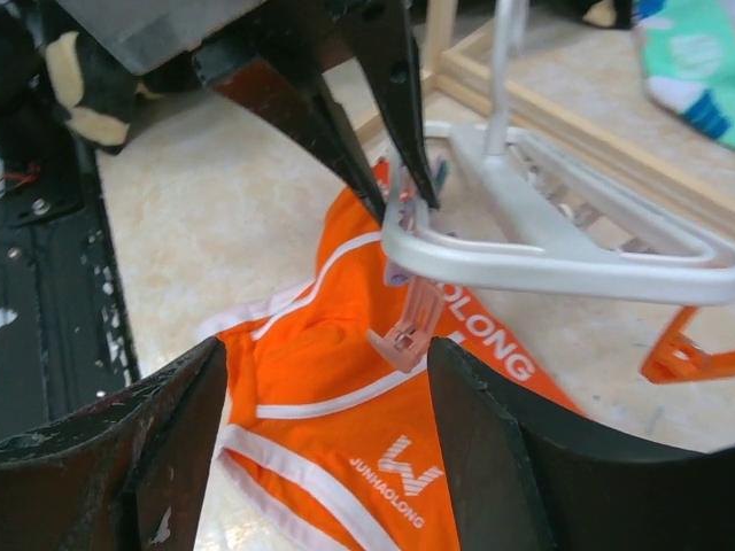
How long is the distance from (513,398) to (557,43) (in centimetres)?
57.5

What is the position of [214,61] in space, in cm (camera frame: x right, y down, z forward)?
(-4.7, -6.6, 15.1)

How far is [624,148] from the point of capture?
42.0 centimetres

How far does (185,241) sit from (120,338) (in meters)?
0.102

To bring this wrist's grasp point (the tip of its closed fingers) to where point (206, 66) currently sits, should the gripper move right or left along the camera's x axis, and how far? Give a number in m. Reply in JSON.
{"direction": "left", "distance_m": 0.039}

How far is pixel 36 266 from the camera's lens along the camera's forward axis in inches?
16.71

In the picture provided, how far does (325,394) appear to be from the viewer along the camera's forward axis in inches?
13.67

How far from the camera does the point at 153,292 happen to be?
41.5cm

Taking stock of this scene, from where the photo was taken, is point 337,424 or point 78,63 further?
point 78,63

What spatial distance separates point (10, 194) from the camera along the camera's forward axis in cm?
46.2

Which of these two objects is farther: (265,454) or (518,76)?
(518,76)

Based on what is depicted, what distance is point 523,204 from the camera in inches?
8.90

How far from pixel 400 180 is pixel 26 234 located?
37.7 cm

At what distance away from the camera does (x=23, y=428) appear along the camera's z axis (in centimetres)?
35.1

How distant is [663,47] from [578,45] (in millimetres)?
83

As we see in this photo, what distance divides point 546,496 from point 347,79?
0.519 metres

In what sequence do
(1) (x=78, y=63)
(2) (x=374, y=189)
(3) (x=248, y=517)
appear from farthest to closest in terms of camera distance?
1. (1) (x=78, y=63)
2. (3) (x=248, y=517)
3. (2) (x=374, y=189)

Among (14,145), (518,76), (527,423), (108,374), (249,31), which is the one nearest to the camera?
(527,423)

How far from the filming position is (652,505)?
0.052m

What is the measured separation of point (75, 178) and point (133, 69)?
44.0 cm

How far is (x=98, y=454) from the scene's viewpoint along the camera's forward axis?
6.6 centimetres

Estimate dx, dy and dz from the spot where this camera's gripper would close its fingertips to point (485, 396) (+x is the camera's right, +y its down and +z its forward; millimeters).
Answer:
(34, 2, -51)

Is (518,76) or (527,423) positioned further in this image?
(518,76)

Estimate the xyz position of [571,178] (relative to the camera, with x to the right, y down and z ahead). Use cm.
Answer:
(10.8, -5.2, 26.9)

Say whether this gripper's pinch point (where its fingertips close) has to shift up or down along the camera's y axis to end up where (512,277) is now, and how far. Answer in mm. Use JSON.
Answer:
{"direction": "up", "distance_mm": 21}

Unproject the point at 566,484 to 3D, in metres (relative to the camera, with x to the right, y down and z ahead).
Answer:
(0.026, 0.027, 0.064)

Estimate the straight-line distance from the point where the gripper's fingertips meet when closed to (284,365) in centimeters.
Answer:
21.7
